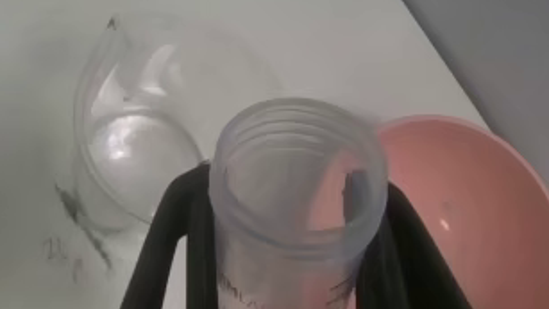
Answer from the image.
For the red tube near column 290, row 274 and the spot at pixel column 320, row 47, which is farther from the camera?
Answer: The spot at pixel column 320, row 47.
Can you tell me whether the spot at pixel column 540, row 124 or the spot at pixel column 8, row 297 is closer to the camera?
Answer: The spot at pixel column 8, row 297.
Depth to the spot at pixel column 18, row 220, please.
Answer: Approx. 27.5 cm.
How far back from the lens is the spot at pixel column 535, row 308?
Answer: Approx. 30.5 cm.
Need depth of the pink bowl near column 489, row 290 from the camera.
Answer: Approx. 32.6 cm.
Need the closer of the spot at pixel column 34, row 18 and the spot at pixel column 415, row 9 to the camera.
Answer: The spot at pixel column 34, row 18.
